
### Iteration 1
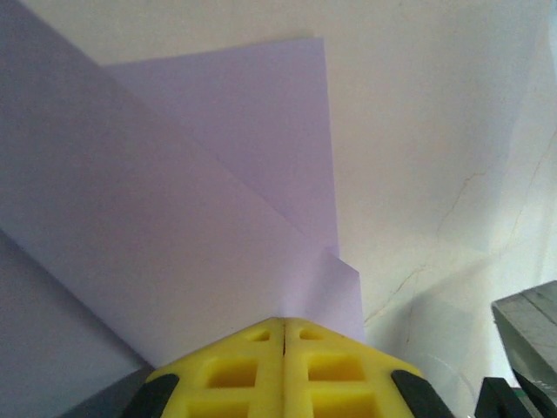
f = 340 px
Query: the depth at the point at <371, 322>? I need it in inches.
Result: 5.0 inches
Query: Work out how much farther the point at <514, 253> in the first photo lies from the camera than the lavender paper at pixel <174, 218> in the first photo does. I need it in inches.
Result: 6.9 inches

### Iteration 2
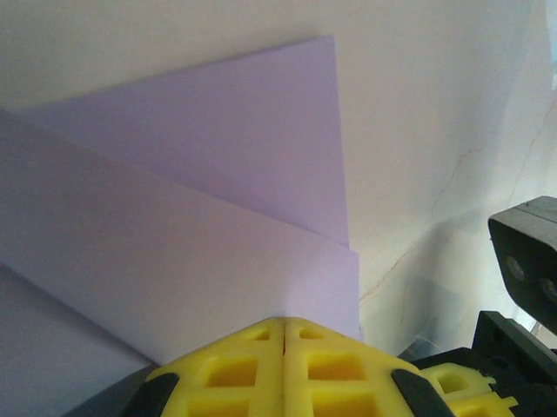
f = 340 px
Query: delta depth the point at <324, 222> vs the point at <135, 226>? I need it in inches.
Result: 1.4 inches
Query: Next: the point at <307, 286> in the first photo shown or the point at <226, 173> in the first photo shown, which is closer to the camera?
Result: the point at <226, 173> in the first photo shown
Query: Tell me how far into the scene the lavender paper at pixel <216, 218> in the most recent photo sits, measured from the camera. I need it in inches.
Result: 2.8 inches
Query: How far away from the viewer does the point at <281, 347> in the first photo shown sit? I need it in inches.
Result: 2.9 inches
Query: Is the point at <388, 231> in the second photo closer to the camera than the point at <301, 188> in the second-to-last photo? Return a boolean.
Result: false
